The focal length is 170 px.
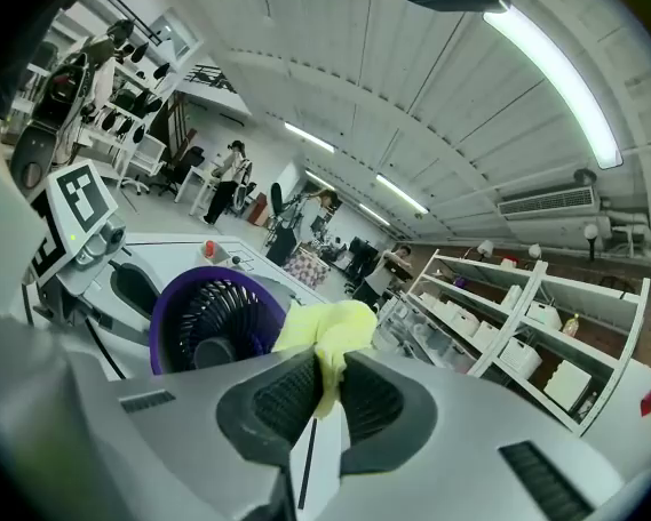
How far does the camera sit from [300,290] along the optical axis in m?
0.684

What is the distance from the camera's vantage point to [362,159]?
3497mm

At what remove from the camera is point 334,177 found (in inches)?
199.58

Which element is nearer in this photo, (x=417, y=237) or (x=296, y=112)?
(x=296, y=112)

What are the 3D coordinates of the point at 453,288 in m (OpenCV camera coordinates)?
(1.730, 0.378, 1.994)

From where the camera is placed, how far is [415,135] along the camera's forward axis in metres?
1.770

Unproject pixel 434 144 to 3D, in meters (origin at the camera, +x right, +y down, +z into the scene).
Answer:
(1.386, -1.497, 1.745)

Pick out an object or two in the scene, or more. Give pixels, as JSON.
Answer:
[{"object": "cloth", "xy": [331, 329]}]

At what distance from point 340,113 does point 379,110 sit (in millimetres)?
977

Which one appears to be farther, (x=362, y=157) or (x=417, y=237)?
(x=417, y=237)

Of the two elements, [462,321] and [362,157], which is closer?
[462,321]

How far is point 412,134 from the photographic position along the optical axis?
1.777 metres

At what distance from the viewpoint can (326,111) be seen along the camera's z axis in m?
2.539

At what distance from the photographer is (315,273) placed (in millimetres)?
2186

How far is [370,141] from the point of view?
2.722 m

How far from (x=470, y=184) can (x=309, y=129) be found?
3.523 metres

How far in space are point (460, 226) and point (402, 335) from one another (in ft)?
9.012

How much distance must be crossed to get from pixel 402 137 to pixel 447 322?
8.759 feet
